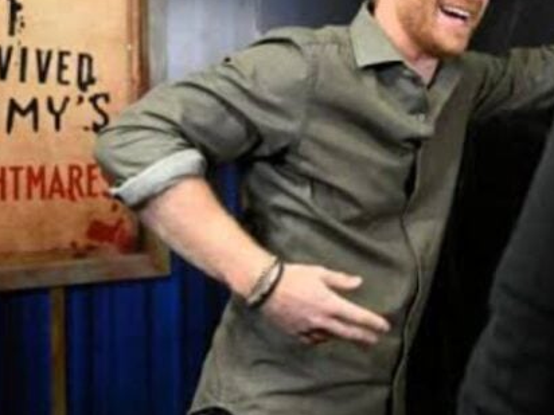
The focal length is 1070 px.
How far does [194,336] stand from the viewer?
2.63 metres

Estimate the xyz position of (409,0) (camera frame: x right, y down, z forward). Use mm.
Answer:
(250, -393, 2000)

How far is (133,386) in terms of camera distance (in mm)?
2577

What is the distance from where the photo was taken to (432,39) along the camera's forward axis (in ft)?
6.50

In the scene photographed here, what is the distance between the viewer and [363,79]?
1.96 m

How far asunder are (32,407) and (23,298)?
0.24 m

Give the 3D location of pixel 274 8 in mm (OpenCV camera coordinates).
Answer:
(-4, -483, 2603)

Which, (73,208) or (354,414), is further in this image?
(73,208)

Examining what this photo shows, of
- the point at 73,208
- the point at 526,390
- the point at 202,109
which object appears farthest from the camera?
the point at 73,208

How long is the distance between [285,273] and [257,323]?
0.91ft

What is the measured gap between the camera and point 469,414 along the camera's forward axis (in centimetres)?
99

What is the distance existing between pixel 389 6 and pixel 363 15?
0.05 m

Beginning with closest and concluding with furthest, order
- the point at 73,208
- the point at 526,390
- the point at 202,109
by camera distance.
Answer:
the point at 526,390 < the point at 202,109 < the point at 73,208

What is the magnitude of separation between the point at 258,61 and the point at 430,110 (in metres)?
0.34

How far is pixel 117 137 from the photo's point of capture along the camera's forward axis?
6.02 ft

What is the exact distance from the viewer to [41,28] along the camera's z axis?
2451 millimetres

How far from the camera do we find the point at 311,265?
75.9 inches

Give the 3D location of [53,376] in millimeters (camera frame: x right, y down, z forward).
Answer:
(-498, 381, 2500)

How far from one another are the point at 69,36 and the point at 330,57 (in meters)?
0.78

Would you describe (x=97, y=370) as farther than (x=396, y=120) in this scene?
Yes

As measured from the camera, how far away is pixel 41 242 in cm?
249

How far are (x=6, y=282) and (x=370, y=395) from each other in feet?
2.98

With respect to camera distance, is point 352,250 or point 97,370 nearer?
point 352,250
